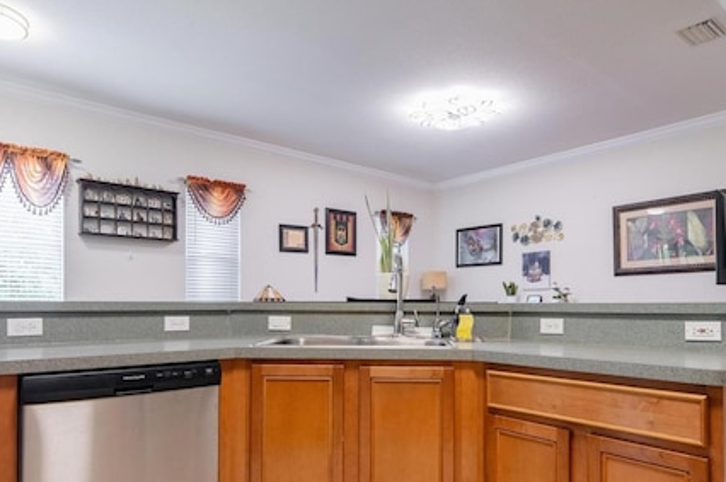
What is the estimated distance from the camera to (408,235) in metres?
6.75

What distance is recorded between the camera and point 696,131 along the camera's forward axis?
463 cm

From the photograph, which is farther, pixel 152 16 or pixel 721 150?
pixel 721 150

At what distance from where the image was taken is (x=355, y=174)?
6307 mm

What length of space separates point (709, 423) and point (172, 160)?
474 cm

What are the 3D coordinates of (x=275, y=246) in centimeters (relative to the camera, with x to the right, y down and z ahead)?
(-99, 8, 548)

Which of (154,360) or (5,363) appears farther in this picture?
(154,360)

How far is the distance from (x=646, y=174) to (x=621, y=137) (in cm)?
48

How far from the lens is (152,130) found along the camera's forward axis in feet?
15.6

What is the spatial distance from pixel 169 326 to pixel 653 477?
2040 millimetres

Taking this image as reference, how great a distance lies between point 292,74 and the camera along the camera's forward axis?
3826mm

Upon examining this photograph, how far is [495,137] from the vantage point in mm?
5133

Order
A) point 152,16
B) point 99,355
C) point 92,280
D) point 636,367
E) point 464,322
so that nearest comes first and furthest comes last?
point 636,367 < point 99,355 < point 464,322 < point 152,16 < point 92,280

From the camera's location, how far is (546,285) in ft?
18.4

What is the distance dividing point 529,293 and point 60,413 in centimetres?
522

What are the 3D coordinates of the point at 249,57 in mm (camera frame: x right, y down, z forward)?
(-798, -1288, 3573)

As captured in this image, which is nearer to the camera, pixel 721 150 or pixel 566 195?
pixel 721 150

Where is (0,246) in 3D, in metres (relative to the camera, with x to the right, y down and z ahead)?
(-2.87, 0.06, 3.90)

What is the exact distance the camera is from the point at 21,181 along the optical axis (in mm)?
3968

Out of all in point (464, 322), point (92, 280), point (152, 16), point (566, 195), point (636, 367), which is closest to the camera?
point (636, 367)

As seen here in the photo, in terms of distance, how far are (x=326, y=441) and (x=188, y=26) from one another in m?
2.71

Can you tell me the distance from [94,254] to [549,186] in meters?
4.89

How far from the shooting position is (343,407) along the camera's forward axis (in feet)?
6.03
